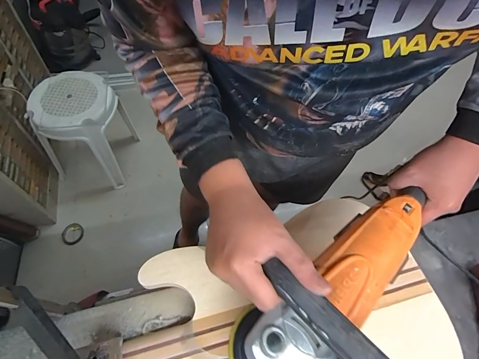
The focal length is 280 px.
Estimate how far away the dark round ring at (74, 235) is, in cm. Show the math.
Edge pixels: (61, 234), (84, 234)
Actual span ≈ 10.4 cm
Span in the image = 84 − 61 = 23 px
Distance from the camera = focal length × actual span ÷ span in the image = 280 × 10.4 ÷ 23 = 126.6 cm
